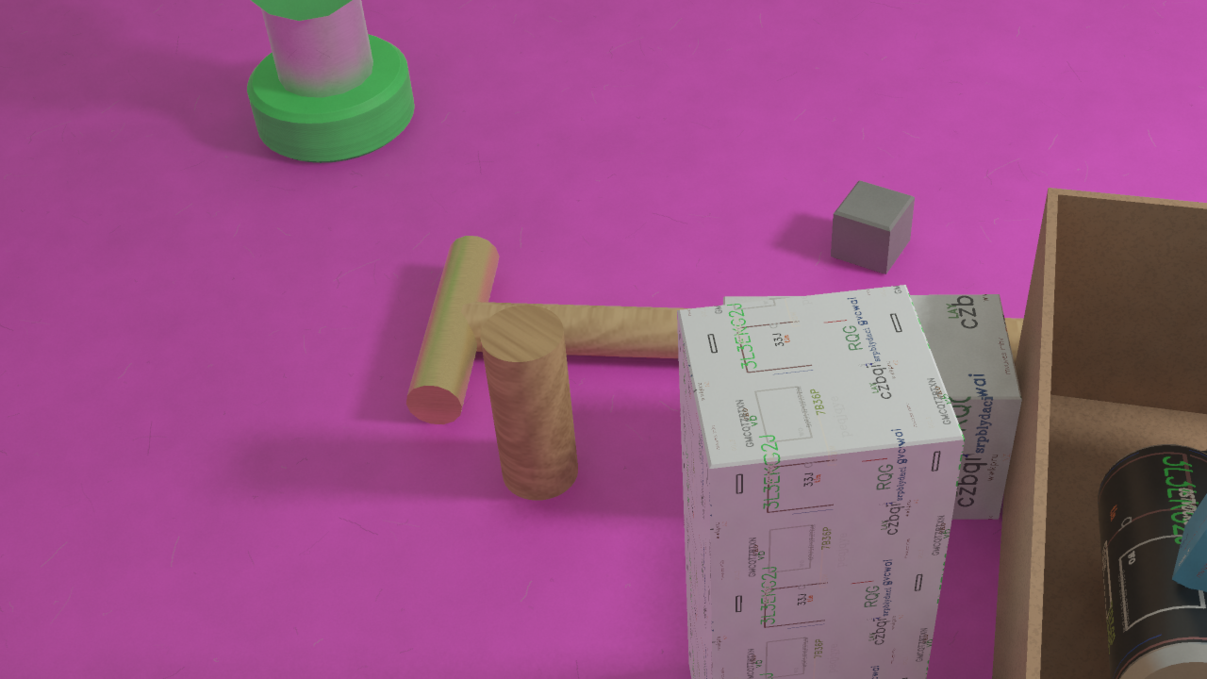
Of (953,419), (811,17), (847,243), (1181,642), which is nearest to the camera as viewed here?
(953,419)

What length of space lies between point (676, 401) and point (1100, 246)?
0.677 ft

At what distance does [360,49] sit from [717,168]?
0.218m

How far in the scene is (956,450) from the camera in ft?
1.378

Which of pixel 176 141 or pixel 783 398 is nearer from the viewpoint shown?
pixel 783 398

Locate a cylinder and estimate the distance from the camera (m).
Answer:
(531,401), 0.622 m

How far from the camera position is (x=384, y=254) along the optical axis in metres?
0.800

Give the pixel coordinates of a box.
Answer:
(814, 487)

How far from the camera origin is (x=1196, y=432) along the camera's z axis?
0.668 metres

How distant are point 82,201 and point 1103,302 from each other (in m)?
0.565

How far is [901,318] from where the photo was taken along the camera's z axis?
45.4 cm

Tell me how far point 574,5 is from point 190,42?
0.838ft

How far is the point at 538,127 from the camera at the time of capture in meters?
0.878

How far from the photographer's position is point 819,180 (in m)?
0.825

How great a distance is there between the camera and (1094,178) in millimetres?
811

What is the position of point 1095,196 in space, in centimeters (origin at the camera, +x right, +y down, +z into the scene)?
(20.5, -5.9, 61.1)

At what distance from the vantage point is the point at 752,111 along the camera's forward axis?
877 mm

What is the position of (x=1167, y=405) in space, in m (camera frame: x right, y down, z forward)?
(0.261, 0.030, 0.678)
